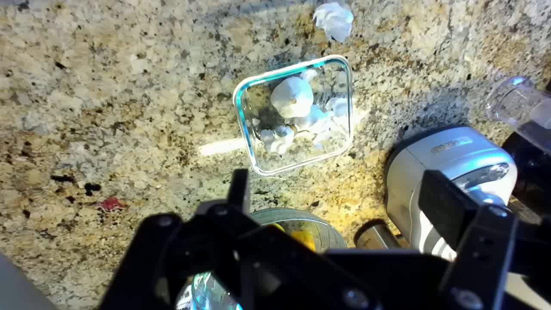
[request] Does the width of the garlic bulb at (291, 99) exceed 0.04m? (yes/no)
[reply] Yes
